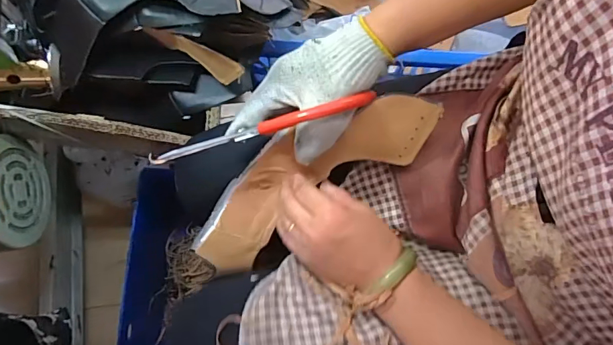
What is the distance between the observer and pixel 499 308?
36.5cm

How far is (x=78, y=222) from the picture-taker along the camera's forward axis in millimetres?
963

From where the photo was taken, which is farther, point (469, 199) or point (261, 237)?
point (261, 237)

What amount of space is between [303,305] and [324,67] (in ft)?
0.649

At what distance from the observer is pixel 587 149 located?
0.766ft

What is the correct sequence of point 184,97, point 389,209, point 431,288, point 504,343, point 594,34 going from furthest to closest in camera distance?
point 184,97
point 389,209
point 431,288
point 504,343
point 594,34

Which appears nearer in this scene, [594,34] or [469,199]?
[594,34]

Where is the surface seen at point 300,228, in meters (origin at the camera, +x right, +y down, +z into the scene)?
(-0.005, 0.046, 0.356)

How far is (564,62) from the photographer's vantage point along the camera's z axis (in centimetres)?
25.1

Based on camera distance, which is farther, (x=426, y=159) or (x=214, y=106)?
(x=214, y=106)

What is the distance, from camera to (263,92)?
0.368m

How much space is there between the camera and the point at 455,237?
0.393m

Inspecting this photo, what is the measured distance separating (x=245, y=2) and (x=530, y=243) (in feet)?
1.123

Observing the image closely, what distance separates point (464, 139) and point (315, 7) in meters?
0.514

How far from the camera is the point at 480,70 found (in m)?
0.428

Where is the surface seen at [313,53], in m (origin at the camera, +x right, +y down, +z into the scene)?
(0.006, -0.096, 0.349)

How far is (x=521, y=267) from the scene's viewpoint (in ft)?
1.138

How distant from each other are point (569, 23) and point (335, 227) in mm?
205

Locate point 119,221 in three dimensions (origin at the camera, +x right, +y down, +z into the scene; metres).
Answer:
(-0.480, 0.124, 1.105)

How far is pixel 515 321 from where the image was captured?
359 mm

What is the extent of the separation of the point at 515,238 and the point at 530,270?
0.028 meters

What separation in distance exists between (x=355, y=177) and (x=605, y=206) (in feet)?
0.771

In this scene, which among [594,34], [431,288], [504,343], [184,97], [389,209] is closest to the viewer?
[594,34]
